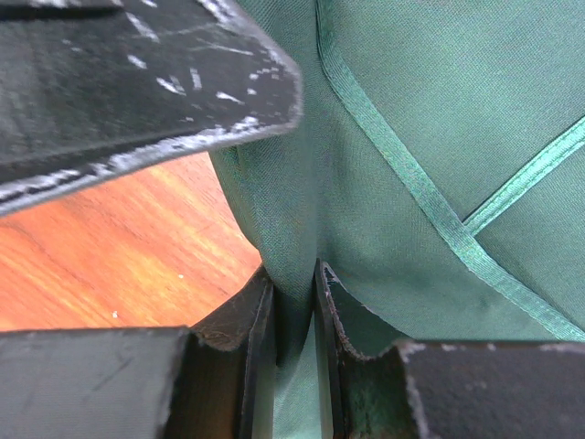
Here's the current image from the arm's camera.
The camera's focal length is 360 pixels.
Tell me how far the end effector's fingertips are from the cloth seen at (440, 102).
around 82 mm

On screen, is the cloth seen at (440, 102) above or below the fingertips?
above

